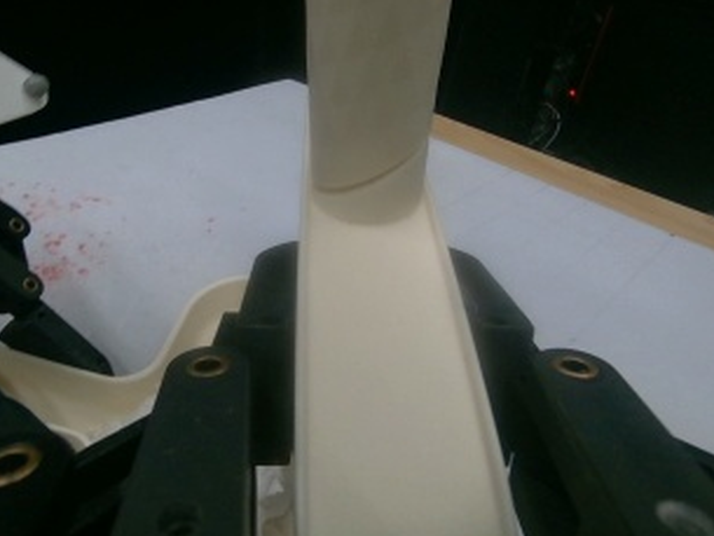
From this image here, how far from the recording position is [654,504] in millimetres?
51

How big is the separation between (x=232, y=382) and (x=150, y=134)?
0.393 metres

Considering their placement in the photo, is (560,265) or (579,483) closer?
(579,483)

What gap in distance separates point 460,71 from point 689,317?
52.23 inches

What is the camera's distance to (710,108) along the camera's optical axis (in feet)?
4.769

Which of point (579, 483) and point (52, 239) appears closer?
point (579, 483)

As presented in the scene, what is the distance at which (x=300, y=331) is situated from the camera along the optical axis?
8.1 centimetres

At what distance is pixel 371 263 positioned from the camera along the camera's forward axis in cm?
9.2

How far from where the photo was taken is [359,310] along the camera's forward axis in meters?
0.085

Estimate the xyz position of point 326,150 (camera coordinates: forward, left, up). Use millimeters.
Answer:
(97, 6, 22)

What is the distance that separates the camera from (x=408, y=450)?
6.7cm

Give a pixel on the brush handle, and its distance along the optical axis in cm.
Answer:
(371, 260), 9.3 cm

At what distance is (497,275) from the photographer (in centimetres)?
29.6

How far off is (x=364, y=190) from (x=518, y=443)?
5.2 centimetres

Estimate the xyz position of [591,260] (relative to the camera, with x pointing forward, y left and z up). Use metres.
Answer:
(0.317, -0.141, 0.004)

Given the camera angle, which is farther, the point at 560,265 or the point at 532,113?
the point at 532,113

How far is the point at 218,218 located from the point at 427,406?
0.875ft

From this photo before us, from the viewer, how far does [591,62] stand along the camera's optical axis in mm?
1724
